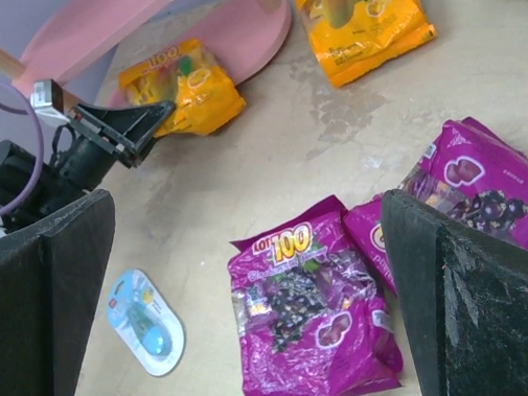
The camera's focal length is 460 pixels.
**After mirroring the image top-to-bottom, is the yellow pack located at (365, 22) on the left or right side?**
right

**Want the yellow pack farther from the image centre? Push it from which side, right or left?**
left

